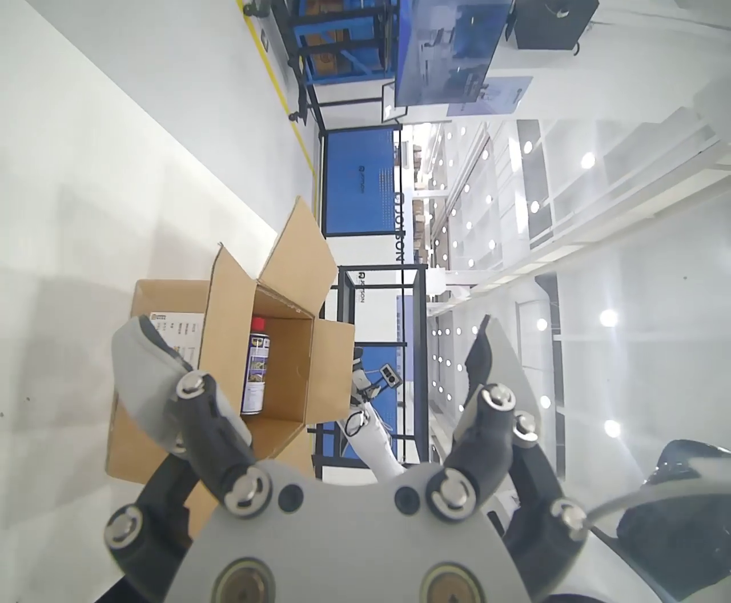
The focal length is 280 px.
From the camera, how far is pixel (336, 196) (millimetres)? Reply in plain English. The distance between the lens and pixel (336, 196) is 3618 millimetres.
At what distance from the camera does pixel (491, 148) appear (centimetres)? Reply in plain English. The camera is separated from pixel (491, 148) by 472.0 centimetres.
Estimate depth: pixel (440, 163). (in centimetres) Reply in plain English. Measured from the camera, pixel (440, 163) is 542.2 centimetres away.
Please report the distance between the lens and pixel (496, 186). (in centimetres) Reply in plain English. From where the picture was taken, pixel (496, 186) is about 473.1 centimetres away.
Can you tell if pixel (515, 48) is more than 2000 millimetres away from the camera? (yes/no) Yes.
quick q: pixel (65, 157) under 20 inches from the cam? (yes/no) Yes.
